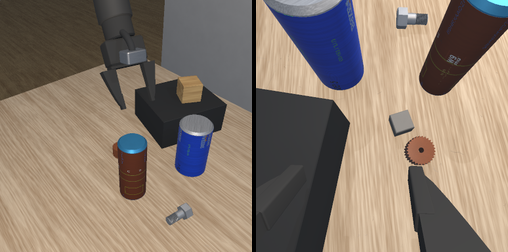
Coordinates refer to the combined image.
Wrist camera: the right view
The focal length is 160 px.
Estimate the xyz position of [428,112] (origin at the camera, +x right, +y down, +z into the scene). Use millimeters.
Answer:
(68, -19, 222)

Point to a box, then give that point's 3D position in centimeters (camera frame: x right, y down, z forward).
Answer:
(280, 143), at (-8.1, 1.4, 13.0)

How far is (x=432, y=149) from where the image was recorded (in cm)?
18.5

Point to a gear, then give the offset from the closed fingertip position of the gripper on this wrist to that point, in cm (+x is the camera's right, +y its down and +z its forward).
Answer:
[424,148], offset (6.8, -0.4, 8.1)

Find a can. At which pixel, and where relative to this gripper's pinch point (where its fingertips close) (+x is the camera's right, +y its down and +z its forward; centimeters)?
(324,38), offset (-3.2, -10.5, 3.0)

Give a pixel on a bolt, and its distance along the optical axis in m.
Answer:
(409, 18), 0.240 m

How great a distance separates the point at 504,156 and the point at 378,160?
0.17 metres

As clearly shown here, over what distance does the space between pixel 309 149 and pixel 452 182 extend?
0.571 ft

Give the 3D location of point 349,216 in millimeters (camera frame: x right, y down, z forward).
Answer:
(-39, 109, 190)

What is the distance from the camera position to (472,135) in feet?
0.70

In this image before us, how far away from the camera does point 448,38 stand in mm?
137

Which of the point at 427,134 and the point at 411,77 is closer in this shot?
the point at 427,134

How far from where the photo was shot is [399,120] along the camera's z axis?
0.19 m

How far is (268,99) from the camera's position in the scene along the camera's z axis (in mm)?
140

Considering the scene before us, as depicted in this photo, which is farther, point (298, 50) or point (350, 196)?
point (298, 50)

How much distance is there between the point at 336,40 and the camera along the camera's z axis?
142 mm

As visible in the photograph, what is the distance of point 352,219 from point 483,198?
0.17 m

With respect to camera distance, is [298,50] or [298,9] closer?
[298,9]

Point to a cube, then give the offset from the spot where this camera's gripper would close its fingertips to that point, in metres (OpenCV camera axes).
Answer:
(400, 122), offset (0.041, -0.035, 0.087)

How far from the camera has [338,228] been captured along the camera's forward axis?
18.7 centimetres

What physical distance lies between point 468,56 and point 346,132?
0.522ft

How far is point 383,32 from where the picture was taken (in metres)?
0.25
